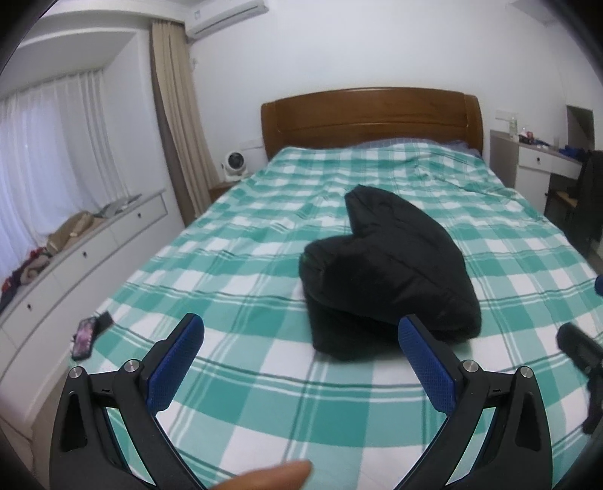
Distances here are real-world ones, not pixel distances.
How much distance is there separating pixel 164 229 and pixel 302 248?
6.107ft

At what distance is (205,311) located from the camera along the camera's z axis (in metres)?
0.550

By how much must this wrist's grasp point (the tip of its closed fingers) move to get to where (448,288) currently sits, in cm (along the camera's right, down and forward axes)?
(19.0, 1.3, 11.9)

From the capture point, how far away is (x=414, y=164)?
130.8 centimetres

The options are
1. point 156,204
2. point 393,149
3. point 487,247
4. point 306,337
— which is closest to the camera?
point 306,337

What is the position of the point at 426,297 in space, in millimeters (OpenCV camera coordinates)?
(152, 56, 245)

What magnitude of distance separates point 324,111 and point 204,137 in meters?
1.337

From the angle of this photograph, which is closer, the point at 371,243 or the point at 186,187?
the point at 371,243

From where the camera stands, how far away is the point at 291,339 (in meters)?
0.449

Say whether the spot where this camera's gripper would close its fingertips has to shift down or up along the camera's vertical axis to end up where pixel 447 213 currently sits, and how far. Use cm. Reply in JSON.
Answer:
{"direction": "up", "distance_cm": 18.3}

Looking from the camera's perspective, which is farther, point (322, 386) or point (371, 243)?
point (322, 386)

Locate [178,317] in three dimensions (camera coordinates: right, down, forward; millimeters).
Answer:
(-313, 177, 538)

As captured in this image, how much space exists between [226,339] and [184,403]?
0.572ft

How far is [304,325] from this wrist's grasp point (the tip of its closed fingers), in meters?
0.366

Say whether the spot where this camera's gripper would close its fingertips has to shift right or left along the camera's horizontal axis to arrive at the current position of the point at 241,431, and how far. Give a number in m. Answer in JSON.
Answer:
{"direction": "left", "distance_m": 0.093}

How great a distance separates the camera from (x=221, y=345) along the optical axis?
45.4cm

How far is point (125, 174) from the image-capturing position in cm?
195.4

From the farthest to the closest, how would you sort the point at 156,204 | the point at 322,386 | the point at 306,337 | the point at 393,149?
the point at 156,204, the point at 393,149, the point at 306,337, the point at 322,386

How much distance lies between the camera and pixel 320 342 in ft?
1.273

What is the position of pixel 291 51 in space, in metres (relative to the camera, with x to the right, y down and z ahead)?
(-0.059, -1.781, 1.531)

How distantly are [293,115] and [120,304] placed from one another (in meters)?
1.869

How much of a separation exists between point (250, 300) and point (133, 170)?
2359 millimetres

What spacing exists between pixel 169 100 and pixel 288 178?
5.185ft

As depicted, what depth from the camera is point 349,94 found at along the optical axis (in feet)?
5.140

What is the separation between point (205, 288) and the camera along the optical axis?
2.077 ft

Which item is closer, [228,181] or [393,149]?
[393,149]

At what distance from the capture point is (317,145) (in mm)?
1831
